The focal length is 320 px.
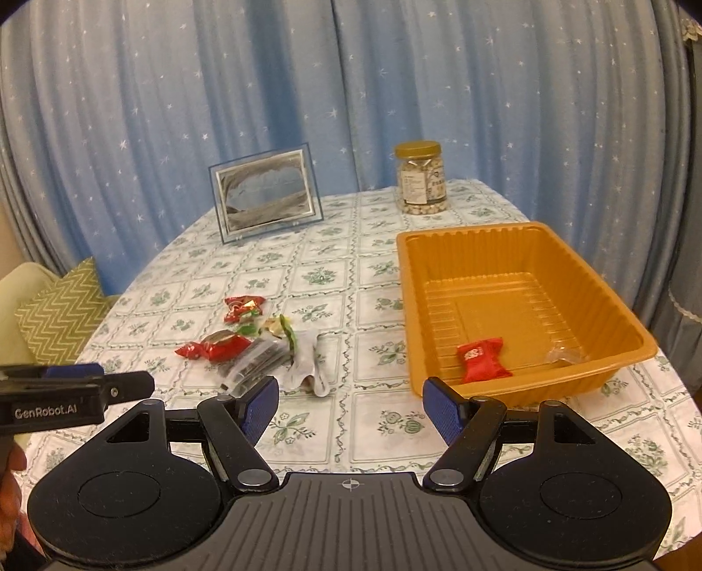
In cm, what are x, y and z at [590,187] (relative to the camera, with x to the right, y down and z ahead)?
(82.0, -39.7, 84.8)

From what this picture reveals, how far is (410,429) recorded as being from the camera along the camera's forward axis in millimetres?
253

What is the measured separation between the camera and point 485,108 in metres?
0.759

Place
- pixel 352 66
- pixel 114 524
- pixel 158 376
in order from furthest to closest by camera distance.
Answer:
pixel 352 66 → pixel 158 376 → pixel 114 524

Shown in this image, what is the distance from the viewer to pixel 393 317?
0.381 meters

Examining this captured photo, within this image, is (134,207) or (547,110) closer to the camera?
(547,110)

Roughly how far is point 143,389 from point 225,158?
2.764 feet

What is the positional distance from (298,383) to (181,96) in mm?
901

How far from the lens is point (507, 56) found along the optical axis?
657 millimetres

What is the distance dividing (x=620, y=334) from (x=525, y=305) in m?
0.142

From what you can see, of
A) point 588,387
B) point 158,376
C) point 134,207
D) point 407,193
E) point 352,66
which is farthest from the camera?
point 134,207

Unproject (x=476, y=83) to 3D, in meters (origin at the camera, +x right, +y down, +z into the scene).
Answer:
(0.346, -0.600, 0.699)

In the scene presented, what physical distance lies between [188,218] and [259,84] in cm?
47.7

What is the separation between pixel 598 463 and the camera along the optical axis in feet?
0.165

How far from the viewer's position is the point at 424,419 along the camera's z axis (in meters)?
0.259

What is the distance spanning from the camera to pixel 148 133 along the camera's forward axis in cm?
77.1

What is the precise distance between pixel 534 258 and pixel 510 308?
9.7 centimetres

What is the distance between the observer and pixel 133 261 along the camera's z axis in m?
1.075

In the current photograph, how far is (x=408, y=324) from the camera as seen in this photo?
0.269 metres

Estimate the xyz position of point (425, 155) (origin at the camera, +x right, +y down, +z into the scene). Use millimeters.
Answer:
(145, -282, 569)

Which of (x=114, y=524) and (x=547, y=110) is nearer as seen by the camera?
(x=114, y=524)

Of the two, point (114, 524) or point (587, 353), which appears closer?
point (114, 524)

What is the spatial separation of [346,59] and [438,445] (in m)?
0.844
